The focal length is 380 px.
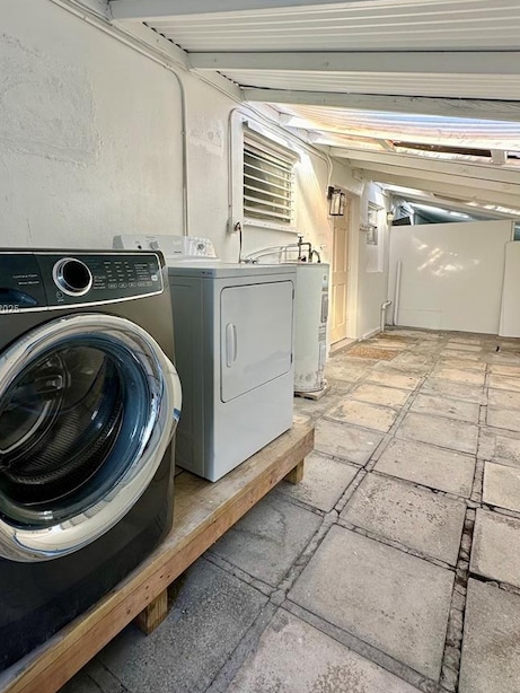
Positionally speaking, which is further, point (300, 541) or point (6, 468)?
point (300, 541)

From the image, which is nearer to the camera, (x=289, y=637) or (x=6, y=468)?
(x=6, y=468)

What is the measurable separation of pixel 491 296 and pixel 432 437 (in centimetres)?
489

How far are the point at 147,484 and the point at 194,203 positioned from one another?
6.52 feet

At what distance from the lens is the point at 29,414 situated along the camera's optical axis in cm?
113

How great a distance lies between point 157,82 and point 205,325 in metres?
1.67

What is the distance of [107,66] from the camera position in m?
1.84

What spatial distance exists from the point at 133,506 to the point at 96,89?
1.97m

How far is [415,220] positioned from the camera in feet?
30.4

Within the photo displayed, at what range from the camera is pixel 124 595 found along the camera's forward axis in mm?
1220

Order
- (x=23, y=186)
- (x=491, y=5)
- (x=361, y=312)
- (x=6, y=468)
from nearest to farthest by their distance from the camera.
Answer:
(x=6, y=468) < (x=491, y=5) < (x=23, y=186) < (x=361, y=312)

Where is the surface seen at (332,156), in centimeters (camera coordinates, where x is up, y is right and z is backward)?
(248, 92, -480)

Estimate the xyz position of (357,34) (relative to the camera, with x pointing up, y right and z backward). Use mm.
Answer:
(1452, 446, -1677)

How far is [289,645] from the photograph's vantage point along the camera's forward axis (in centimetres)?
143

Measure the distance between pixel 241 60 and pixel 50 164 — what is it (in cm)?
132

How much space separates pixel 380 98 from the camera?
7.91 feet

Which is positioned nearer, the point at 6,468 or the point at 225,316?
the point at 6,468

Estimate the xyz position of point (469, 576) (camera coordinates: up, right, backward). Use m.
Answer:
(-0.94, 0.87, -1.79)

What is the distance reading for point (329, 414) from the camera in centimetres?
337

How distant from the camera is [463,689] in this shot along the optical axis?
134cm

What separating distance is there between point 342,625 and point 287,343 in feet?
3.89

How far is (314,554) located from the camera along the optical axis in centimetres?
183

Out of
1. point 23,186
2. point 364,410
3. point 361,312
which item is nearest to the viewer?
point 23,186
